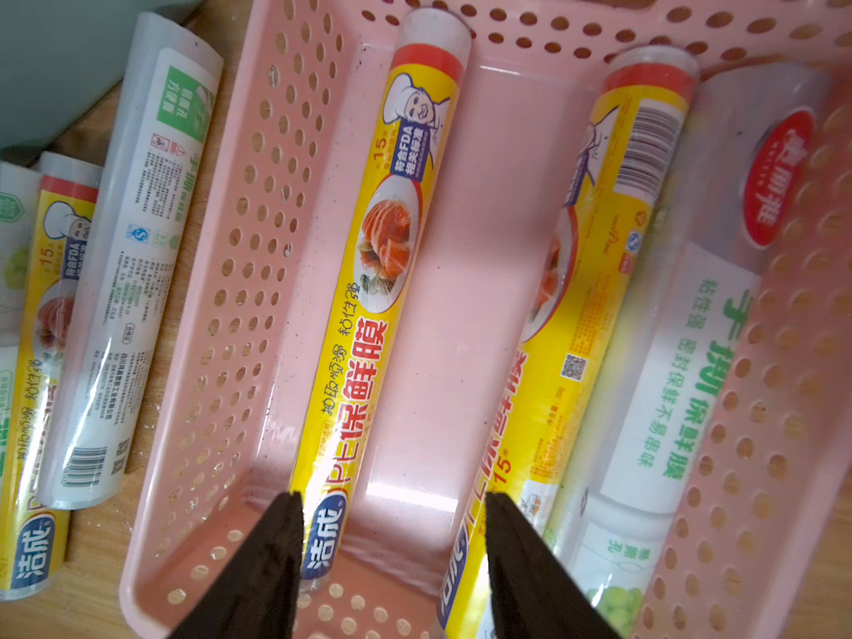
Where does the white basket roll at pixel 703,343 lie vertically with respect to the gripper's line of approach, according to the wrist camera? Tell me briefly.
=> It's 0.3 inches up.
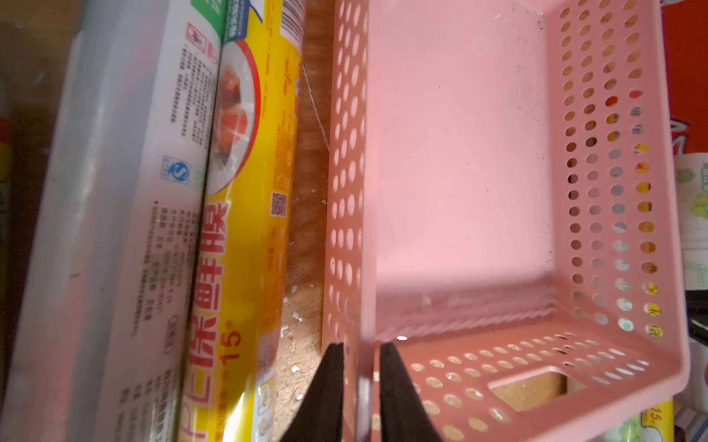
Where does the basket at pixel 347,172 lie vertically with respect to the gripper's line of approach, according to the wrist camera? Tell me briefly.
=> It's 2.0 inches up.
